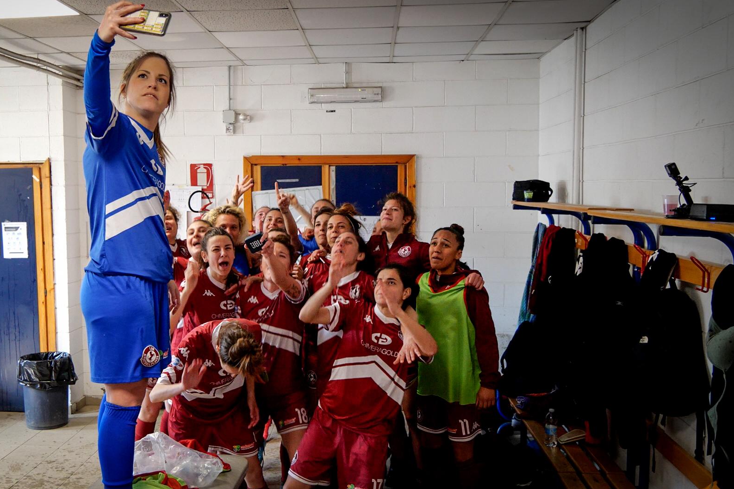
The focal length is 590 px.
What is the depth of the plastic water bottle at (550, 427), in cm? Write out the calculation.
Opposite edges: (550, 408), (550, 447)
Physical size ≈ 21.6 cm
Apparent size = 447 - 408 = 39 px
Depth = focal length × physical size / apparent size = 590 × 21.6 / 39 = 326.8 cm
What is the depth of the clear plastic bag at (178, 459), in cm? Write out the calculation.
Opposite edges: (134, 450), (223, 469)
Physical size ≈ 34.4 cm
Apparent size = √((223 - 134)² + (469 - 450)²) = 91 px
Depth = focal length × physical size / apparent size = 590 × 34.4 / 91 = 223.0 cm
